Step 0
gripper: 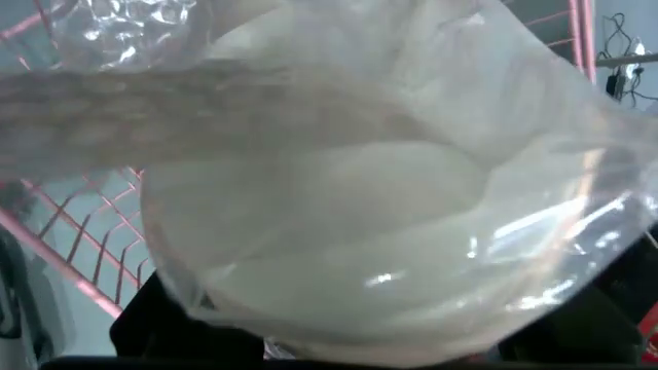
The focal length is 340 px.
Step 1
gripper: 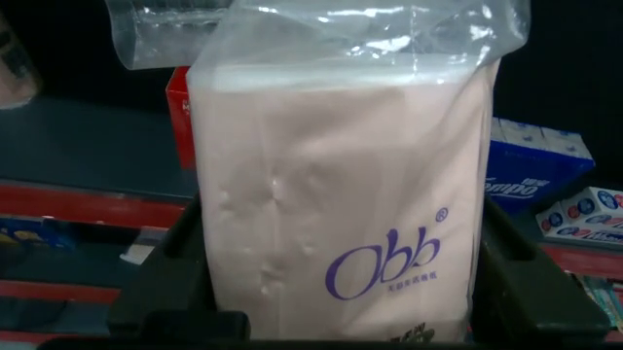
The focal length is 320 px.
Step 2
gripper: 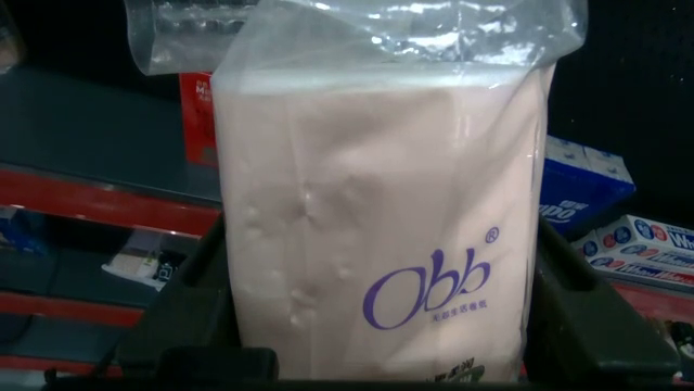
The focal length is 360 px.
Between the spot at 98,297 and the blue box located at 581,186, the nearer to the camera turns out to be the blue box located at 581,186.
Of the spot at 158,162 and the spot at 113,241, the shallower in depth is the spot at 158,162.
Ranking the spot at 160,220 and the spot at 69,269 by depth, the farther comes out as the spot at 69,269.
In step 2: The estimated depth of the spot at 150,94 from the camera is 18 in.
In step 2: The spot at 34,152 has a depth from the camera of 14 in.
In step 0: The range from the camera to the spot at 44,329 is 34 in.
